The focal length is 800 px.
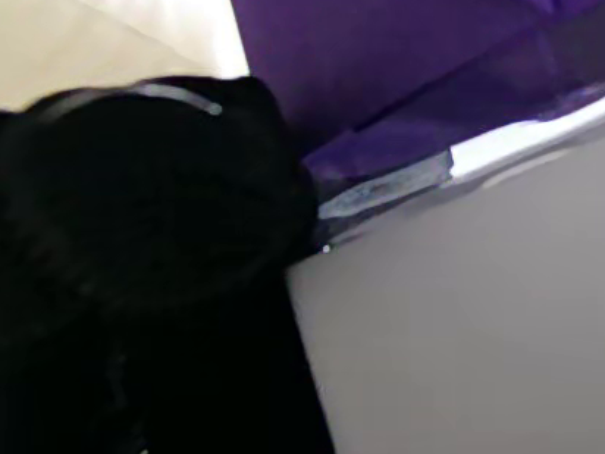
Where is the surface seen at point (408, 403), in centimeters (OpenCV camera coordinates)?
(1.0, 1.6, 7.6)

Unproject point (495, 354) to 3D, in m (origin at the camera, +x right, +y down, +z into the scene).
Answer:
(0.017, 0.011, 0.070)

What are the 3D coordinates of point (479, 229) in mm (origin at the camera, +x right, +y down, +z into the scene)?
(15, 0, 69)

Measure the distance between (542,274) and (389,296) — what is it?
0.015 meters

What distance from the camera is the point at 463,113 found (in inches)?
3.07

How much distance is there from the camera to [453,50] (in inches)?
2.90

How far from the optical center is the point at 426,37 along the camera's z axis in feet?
0.247

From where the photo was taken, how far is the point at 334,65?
0.084 m

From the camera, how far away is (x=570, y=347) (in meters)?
0.067

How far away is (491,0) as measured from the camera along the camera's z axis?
7.0 centimetres

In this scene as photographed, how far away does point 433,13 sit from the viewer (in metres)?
0.074

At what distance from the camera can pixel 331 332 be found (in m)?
0.079

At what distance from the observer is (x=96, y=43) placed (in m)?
0.388

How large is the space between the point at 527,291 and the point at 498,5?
0.084ft
